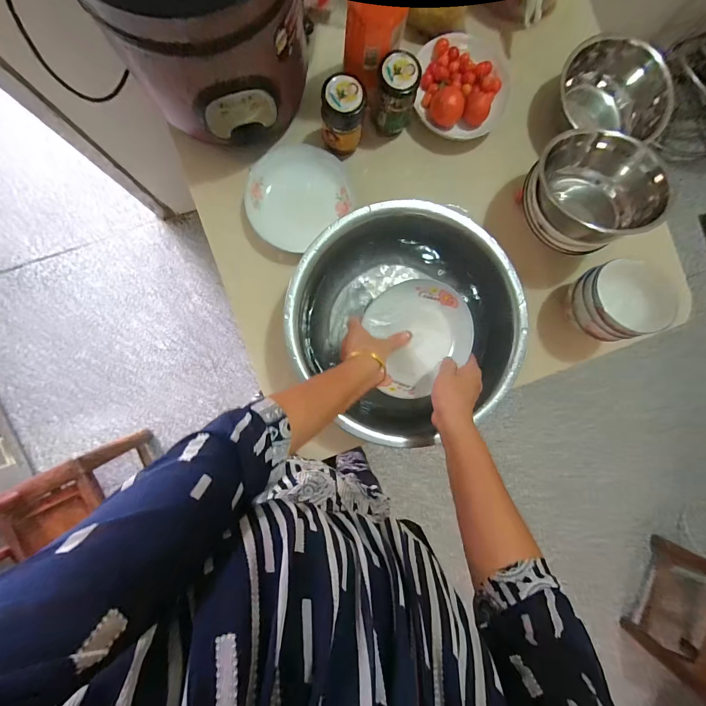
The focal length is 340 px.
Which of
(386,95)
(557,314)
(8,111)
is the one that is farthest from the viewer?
(8,111)

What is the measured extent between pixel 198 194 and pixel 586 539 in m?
1.524

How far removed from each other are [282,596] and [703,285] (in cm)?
167.4

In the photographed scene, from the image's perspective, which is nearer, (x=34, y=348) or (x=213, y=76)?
(x=213, y=76)

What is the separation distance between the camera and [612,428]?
121.0 centimetres

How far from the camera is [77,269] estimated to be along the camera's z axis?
1.065 m

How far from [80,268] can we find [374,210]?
3.545 feet

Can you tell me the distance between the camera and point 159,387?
109.9 centimetres

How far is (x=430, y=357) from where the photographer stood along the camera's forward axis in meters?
0.498

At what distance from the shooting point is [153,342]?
1.086m

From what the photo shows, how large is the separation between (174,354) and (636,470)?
1662 mm

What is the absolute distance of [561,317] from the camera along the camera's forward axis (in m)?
0.595

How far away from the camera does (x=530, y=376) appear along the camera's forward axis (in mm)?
619

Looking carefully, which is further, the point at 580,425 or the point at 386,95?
the point at 580,425

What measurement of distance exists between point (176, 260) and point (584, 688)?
1.254m

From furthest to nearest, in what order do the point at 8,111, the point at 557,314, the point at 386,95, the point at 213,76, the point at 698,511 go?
the point at 698,511, the point at 8,111, the point at 557,314, the point at 386,95, the point at 213,76

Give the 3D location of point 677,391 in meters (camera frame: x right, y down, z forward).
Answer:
(1.162, 0.138, 1.206)

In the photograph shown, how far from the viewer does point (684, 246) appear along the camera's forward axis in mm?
1211

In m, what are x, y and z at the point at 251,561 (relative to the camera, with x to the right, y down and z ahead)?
(-0.061, 0.125, 0.201)

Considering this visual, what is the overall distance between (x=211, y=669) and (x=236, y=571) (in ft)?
0.178

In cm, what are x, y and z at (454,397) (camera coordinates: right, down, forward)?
(12.2, 5.3, 40.4)

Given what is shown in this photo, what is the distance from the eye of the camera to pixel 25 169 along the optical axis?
1.037 meters

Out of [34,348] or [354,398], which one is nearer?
[354,398]
